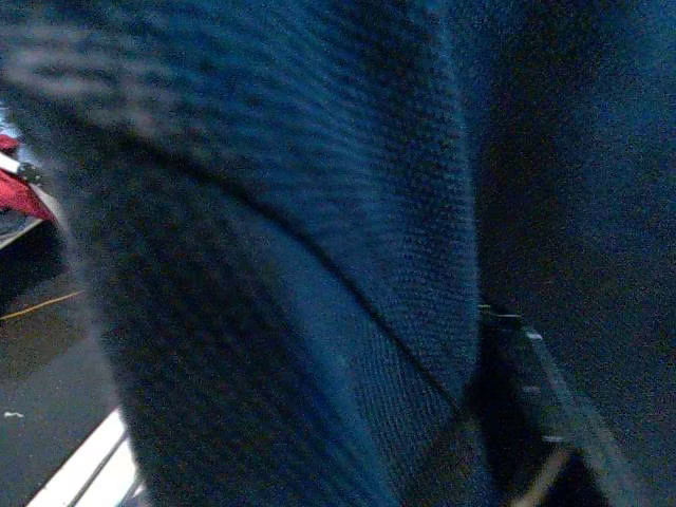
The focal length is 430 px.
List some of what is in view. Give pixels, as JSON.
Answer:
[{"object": "sweater", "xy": [317, 233]}]

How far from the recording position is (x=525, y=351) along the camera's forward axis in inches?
2.93

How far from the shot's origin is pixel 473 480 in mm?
75

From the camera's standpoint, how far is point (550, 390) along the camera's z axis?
69 mm

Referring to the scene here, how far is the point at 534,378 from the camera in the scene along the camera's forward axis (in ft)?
0.234

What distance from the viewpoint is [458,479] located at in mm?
77

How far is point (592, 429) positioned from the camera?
6.4 cm

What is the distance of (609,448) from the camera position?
2.49 inches
